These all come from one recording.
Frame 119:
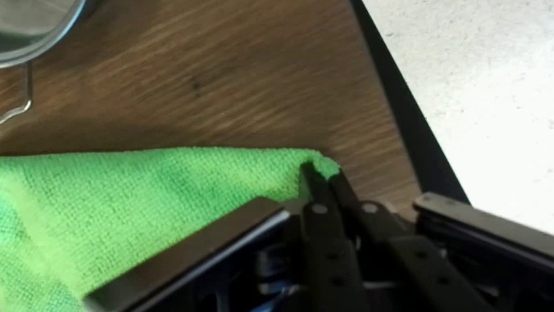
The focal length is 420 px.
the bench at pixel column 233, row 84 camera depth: 173 mm.
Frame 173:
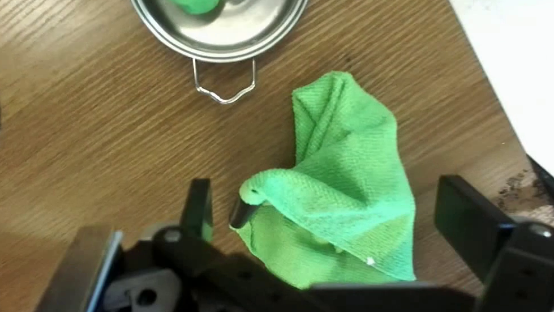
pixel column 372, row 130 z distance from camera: 227 mm.
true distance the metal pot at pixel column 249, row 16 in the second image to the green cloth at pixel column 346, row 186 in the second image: 116 mm.
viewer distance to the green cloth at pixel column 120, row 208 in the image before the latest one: 179 mm.
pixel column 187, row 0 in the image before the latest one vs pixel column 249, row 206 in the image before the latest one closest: Pixel column 249, row 206 in the image before the latest one.
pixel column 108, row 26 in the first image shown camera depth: 167 mm.
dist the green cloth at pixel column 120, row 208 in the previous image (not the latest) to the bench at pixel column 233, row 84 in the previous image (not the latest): 74 mm.
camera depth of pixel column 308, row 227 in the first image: 118 mm.
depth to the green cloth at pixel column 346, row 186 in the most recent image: 214 mm.
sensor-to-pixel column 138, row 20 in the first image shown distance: 165 mm.
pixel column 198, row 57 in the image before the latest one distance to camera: 169 mm.
